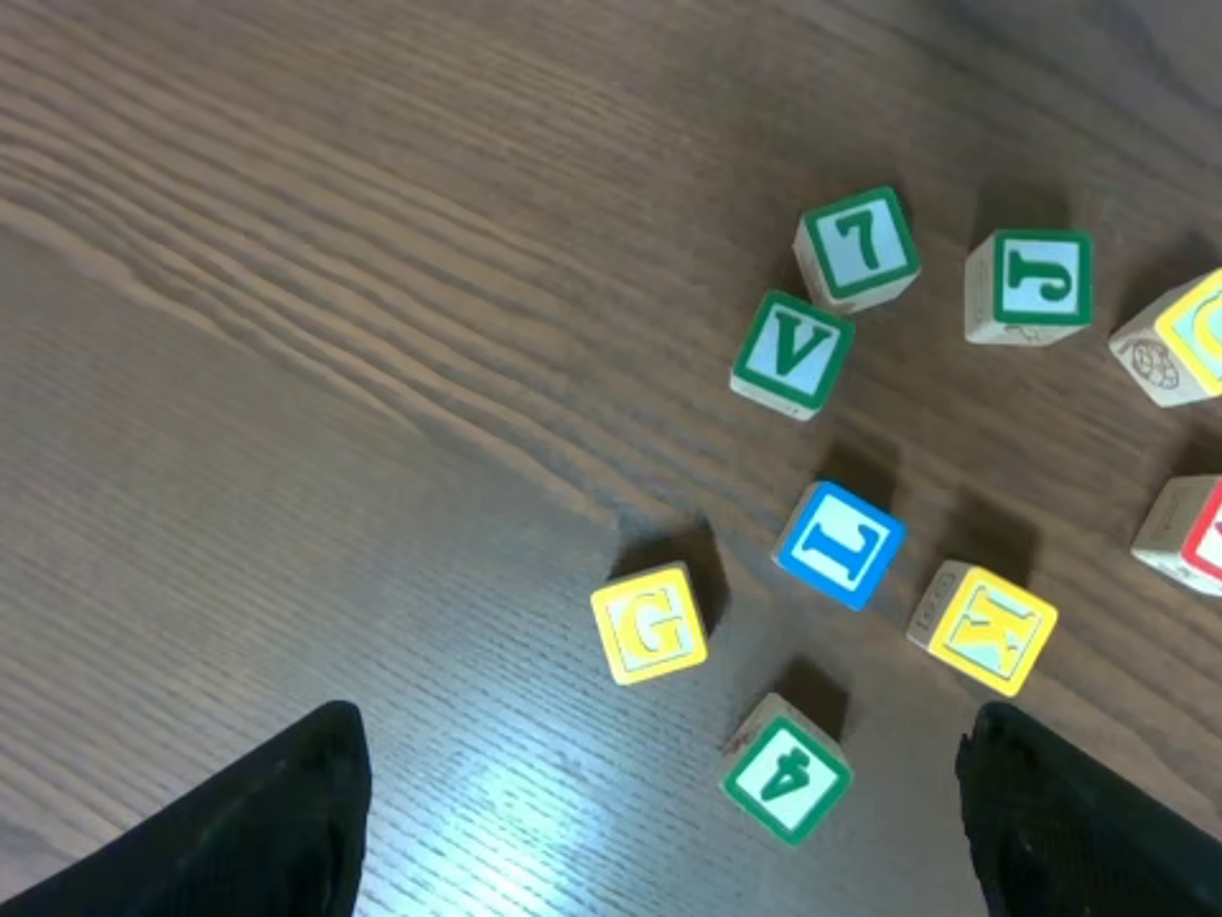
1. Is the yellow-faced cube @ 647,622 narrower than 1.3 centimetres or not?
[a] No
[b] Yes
[a] No
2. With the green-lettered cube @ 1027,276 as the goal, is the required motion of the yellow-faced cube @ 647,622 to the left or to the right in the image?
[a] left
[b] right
[b] right
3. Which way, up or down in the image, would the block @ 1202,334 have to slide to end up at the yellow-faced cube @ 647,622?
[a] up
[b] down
[b] down
